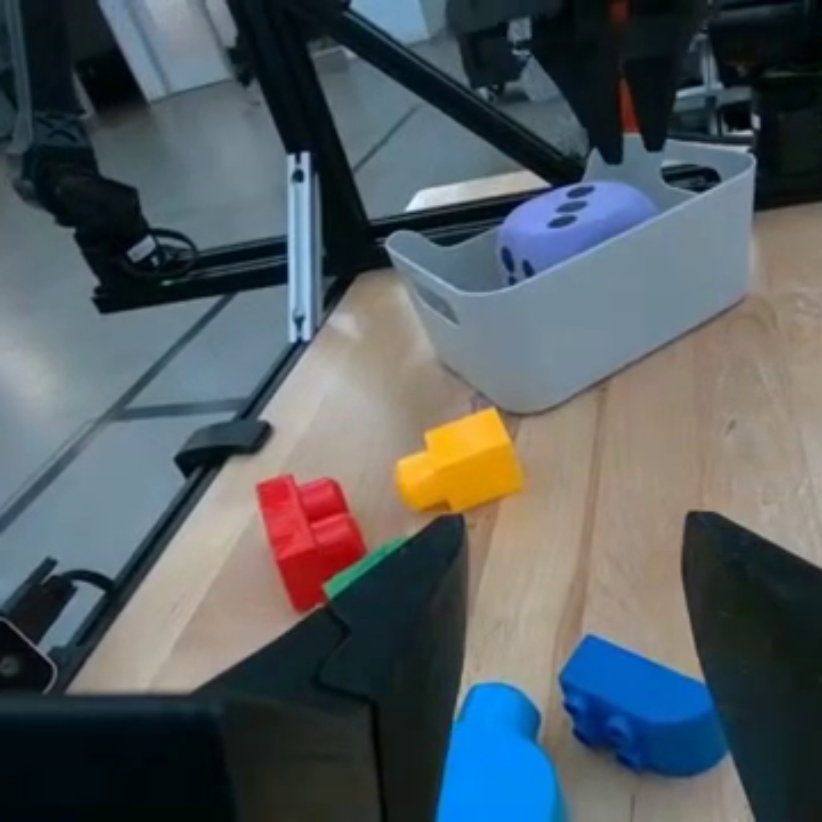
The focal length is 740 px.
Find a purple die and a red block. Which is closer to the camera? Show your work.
Purple die: pixel (567, 220), depth ≈ 39.8 cm
Red block: pixel (311, 528), depth ≈ 33.1 cm
Depths: 33.1 < 39.8
Closer: red block
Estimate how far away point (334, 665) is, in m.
0.062
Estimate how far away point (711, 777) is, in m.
0.230
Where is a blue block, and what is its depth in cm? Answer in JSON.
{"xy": [642, 711], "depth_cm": 21.9}
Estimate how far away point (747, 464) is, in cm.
33.7
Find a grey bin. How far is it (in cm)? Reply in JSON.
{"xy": [540, 334], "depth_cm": 38.1}
